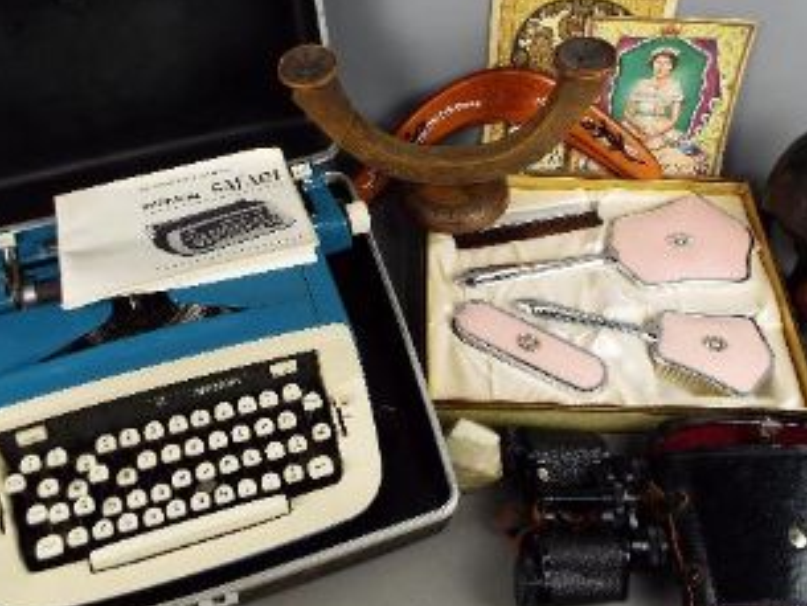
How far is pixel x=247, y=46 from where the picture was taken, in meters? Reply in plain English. Pixel x=247, y=46 lies at roughly 1.37 m from the camera.
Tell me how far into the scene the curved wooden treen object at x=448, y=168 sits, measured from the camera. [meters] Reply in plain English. The curved wooden treen object at x=448, y=168 lies at roughly 1.34 m from the camera.
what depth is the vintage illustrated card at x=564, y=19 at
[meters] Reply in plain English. Relative to the camera, the vintage illustrated card at x=564, y=19 sits at a depth of 1.41 m.
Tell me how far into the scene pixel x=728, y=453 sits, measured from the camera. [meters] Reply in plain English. From the viewpoint of this photo, pixel x=728, y=453 is 1.27 m away.
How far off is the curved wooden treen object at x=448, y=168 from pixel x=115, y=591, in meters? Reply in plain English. Straight-line distance, pixel x=115, y=591 to the curved wooden treen object at x=448, y=168: 0.42 m.
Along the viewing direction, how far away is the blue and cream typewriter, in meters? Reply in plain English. The distance from the camera to the blue and cream typewriter is 1.24 m.
